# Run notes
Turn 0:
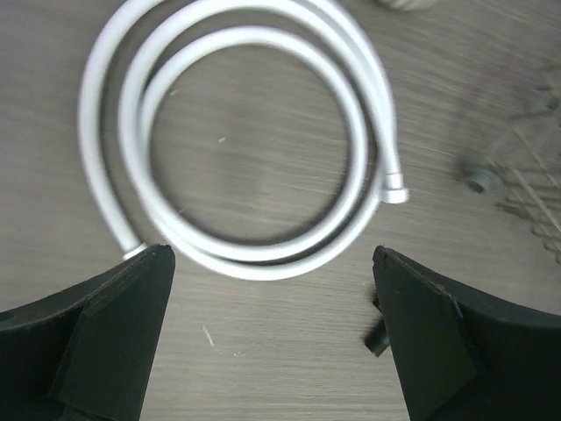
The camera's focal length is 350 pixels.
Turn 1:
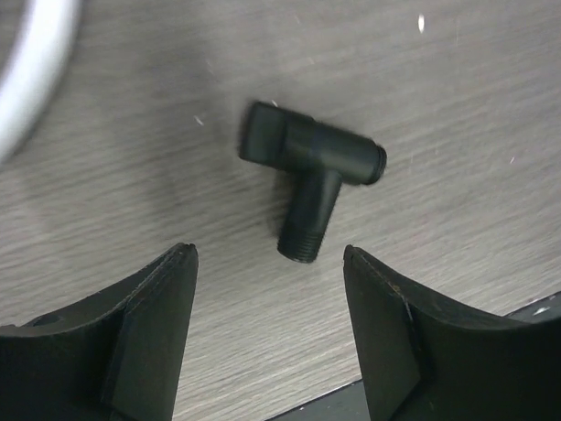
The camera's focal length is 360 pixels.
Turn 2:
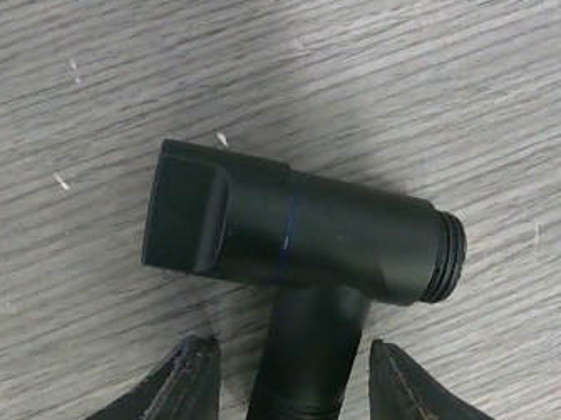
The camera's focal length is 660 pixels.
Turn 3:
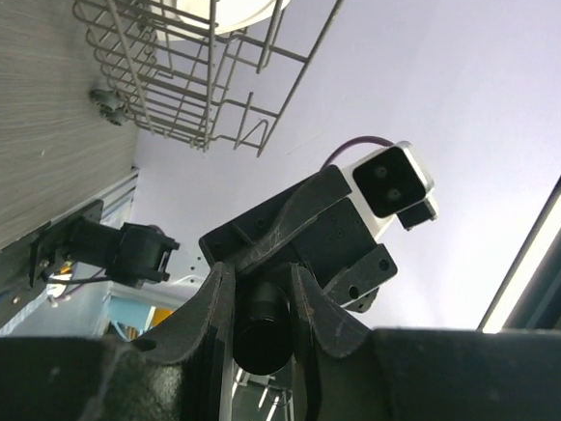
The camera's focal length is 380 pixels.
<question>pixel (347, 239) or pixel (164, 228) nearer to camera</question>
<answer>pixel (347, 239)</answer>
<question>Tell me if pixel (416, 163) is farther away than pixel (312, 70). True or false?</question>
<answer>false</answer>
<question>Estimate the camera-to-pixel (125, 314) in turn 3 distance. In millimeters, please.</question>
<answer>897 millimetres</answer>
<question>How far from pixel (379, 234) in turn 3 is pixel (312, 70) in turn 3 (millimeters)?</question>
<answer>587 millimetres</answer>
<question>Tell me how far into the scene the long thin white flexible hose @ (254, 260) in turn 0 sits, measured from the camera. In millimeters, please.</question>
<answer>313 millimetres</answer>
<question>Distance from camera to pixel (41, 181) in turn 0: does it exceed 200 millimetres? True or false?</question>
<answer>true</answer>
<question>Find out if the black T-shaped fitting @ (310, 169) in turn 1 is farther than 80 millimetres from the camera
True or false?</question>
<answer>true</answer>
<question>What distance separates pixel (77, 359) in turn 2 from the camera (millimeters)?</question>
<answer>147 millimetres</answer>
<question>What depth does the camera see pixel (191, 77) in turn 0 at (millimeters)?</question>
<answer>290 millimetres</answer>
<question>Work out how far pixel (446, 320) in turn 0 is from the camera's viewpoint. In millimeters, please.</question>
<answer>87 millimetres</answer>
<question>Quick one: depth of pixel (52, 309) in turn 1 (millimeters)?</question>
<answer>160 millimetres</answer>
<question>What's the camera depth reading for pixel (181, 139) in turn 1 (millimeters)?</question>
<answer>155 millimetres</answer>
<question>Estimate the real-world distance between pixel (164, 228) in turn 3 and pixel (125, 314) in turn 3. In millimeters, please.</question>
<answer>237 millimetres</answer>
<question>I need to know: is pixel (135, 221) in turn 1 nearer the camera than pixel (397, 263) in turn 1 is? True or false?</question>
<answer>true</answer>
